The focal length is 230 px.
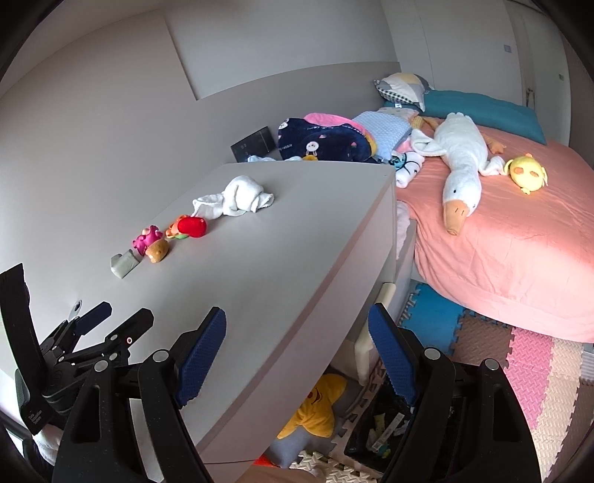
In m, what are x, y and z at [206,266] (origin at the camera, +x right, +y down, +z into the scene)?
(-0.122, 0.023, 0.293)

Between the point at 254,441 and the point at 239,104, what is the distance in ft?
2.65

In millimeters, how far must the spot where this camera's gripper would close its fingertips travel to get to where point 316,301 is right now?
96

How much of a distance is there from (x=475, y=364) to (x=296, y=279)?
900 millimetres

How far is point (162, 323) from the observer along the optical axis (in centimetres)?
23.9

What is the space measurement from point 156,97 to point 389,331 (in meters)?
0.66

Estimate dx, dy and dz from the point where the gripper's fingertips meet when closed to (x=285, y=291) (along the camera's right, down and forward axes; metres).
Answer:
(-0.012, 0.005, 0.099)

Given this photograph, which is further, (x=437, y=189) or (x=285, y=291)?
(x=437, y=189)

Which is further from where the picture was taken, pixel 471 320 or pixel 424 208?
pixel 471 320

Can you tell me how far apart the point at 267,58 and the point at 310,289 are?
84.4 cm

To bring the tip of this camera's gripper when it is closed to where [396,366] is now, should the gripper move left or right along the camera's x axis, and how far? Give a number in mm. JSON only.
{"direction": "right", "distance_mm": 39}

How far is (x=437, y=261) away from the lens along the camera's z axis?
711mm

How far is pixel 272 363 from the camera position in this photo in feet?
0.61

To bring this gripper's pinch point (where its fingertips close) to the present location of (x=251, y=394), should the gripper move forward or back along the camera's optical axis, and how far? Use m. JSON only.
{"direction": "forward", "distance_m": 0.043}

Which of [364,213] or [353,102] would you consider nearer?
[364,213]

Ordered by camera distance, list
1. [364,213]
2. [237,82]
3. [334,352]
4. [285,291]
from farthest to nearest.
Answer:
[237,82] > [334,352] > [364,213] > [285,291]

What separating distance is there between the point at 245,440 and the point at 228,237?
0.902 feet

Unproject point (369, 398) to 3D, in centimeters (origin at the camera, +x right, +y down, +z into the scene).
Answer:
(27.4, 55.9, 69.9)

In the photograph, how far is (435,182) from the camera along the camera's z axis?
71.2 centimetres

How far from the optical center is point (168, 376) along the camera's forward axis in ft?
0.21

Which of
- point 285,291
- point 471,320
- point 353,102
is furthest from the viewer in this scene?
point 353,102

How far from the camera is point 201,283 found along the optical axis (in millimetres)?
271

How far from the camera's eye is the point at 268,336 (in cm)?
19.5

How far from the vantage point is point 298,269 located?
24.4 centimetres

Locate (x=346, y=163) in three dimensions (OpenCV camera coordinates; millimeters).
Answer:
(92, -161, 398)

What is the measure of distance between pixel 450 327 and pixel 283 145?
3.195 feet
